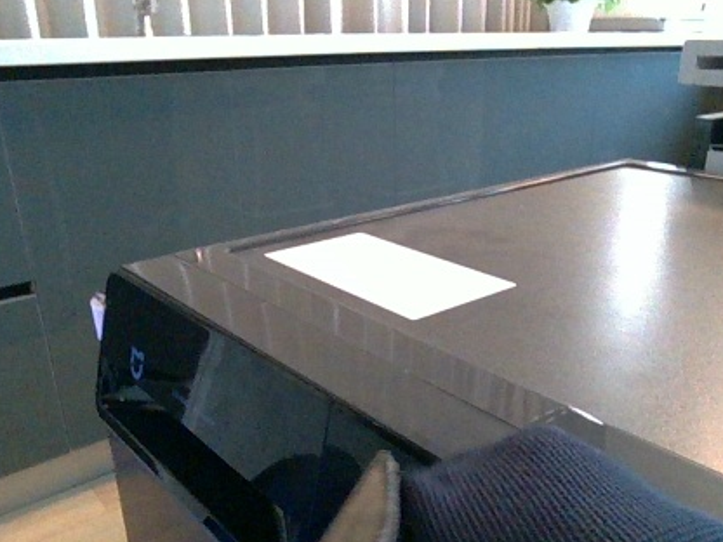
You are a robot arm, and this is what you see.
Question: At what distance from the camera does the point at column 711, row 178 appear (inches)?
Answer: 24.2

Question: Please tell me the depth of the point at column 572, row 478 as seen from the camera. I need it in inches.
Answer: 3.2

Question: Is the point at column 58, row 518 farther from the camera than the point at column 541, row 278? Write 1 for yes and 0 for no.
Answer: 1

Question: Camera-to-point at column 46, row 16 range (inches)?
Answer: 59.0

